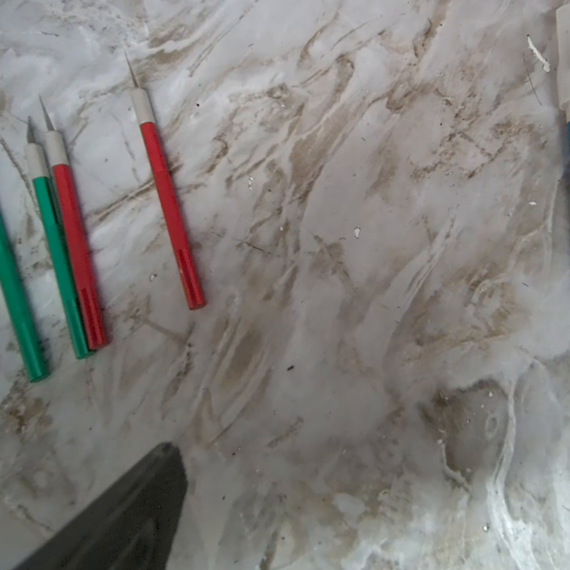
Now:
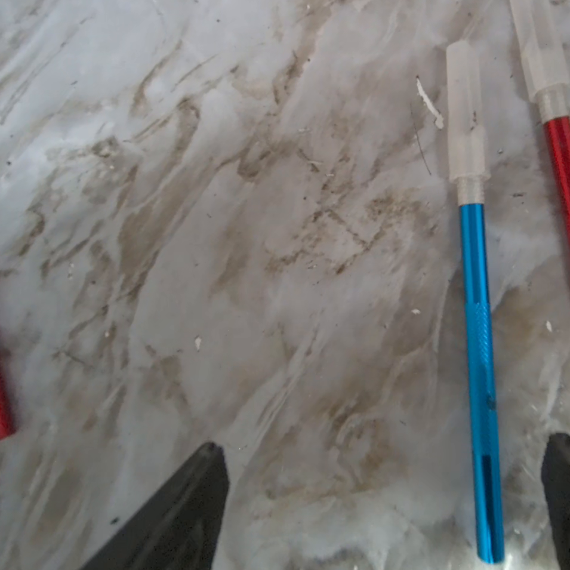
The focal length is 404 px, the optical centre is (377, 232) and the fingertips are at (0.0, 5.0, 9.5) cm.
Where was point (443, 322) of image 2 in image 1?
[555, 210]
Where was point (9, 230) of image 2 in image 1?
[198, 154]
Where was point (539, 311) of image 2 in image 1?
out of view
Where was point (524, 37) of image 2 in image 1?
out of view
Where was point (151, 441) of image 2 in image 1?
[320, 307]
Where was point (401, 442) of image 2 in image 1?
[524, 299]
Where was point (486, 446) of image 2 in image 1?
out of view
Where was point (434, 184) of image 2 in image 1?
[544, 111]
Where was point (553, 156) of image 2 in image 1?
out of view
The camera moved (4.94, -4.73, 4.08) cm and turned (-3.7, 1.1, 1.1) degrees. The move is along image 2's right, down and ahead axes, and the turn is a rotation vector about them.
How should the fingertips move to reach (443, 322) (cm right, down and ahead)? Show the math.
Same point in image 1: (555, 210)
Lens distortion: small
Without the rotation = (555, 210) rotated by (3.7, -1.1, -1.1) degrees = (546, 181)
Disparity in y = 181 - 322 = -141 px
Pixels from centre = 181 - 232 = -51 px
Depth = (focal length * move down - pixels from centre * move ahead) / disparity = (404 * (-4.73) - (-51) * 4.08) / (-141) = (-1910.92 - (-208.08)) / (-141) = -1702.84 / (-141) = 12.1 cm
Right of the camera: about 2.0 cm
Down from the camera: about 2.5 cm
Offset = (right, down, depth) - fingertips = (2.0, 2.5, 12.1) - (0.0, 5.0, 9.5) = (2.0, -2.5, 2.6) cm
Between the fingers? no
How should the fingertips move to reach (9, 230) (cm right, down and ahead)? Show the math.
Same point in image 1: (198, 154)
Lens distortion: small
Without the rotation = (198, 154) rotated by (3.7, -1.1, -1.1) degrees = (184, 129)
Disparity in x = 184 - 9 = 175 px
Pixels from centre = 184 - 377 = -193 px
Depth = (focal length * move right - pixels from centre * move ahead) / disparity = (404 * 4.94 - (-193) * 4.08) / 175 = (1995.76 - (-787.44)) / 175 = 2783.2 / 175 = 15.9 cm
Right of the camera = (x - centre x) * depth / focal length = (9 - 377) * 15.9 / 404 = -14.5 cm
Down from the camera = (y - centre y) * depth / focal length = (230 - 232) * 15.9 / 404 = -0.1 cm
Offset = (right, down, depth) - fingertips = (-14.5, -0.1, 15.9) - (0.0, 5.0, 9.5) = (-14.5, -5.1, 6.4) cm
Between the fingers? no
